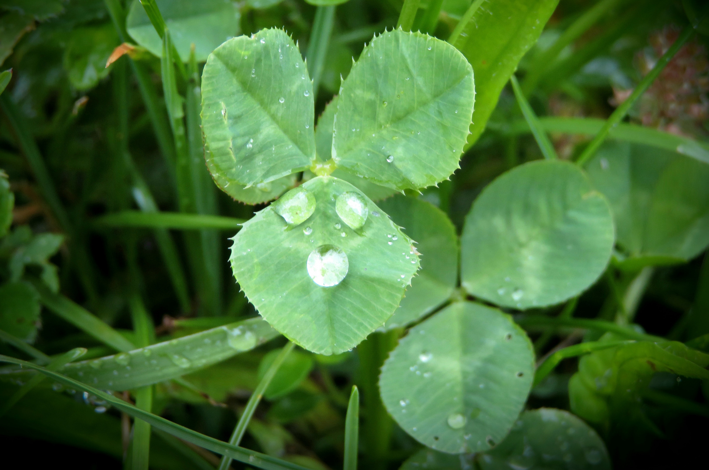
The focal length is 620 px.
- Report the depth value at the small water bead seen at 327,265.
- Approximately 0.057 m.
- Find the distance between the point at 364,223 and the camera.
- The depth is 0.059 m.
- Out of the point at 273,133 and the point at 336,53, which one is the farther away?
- The point at 336,53, by depth.
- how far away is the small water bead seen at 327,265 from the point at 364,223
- Just about 0.005 m.
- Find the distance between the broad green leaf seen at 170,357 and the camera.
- Depth: 0.067 m.
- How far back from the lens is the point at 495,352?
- 0.069 m, roughly.
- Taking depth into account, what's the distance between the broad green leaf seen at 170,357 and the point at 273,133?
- 0.027 m or so.
